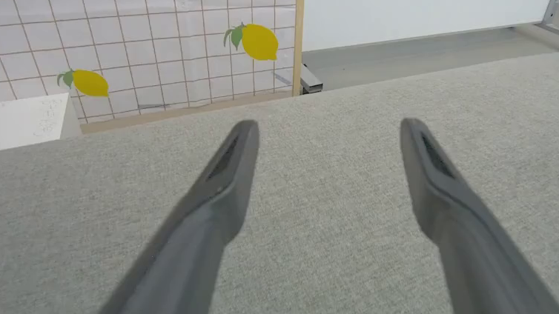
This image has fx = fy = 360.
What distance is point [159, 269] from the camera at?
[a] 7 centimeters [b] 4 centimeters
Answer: a
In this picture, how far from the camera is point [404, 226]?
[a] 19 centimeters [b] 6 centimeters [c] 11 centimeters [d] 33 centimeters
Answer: a
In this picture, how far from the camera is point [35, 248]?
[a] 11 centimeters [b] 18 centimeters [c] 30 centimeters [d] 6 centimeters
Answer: b
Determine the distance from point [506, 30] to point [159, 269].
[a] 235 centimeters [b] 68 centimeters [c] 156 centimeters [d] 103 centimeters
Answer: c
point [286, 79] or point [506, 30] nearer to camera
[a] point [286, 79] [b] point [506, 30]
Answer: a
